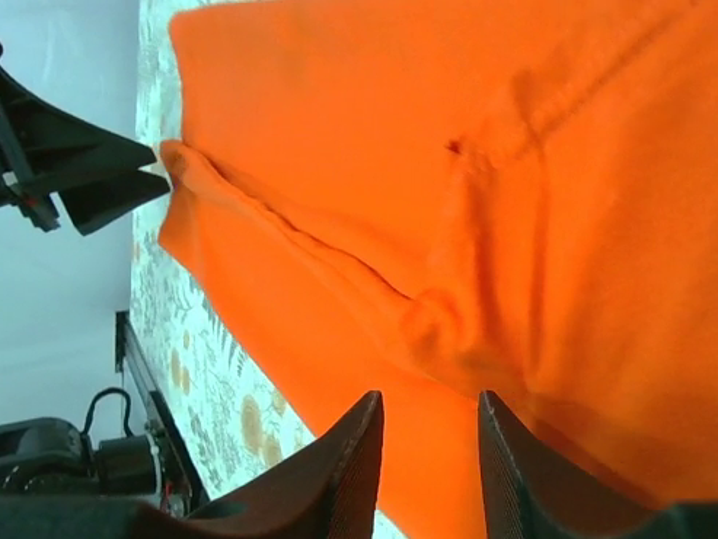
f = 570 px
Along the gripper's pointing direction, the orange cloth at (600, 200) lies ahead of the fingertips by 33 mm.
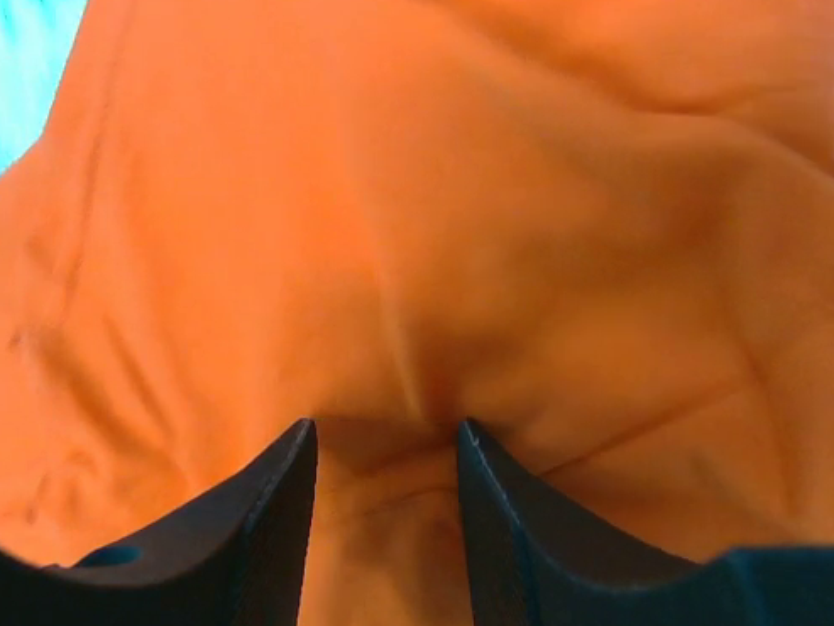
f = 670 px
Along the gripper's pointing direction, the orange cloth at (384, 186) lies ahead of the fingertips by 36 mm.
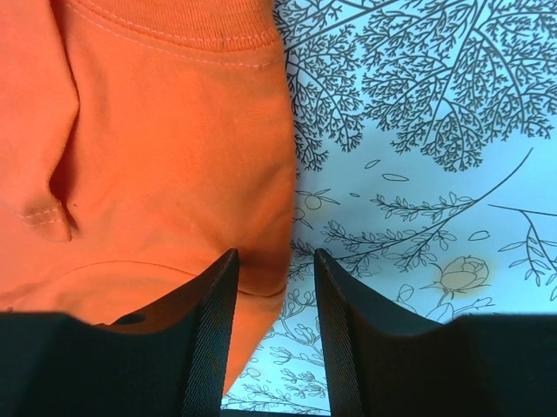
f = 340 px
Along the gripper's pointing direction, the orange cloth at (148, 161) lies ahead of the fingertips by 24 mm.
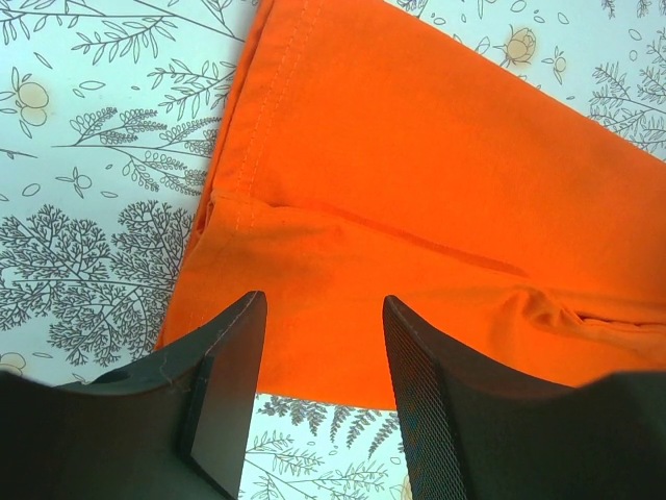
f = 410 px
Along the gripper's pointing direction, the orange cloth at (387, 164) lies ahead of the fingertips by 87 mm.
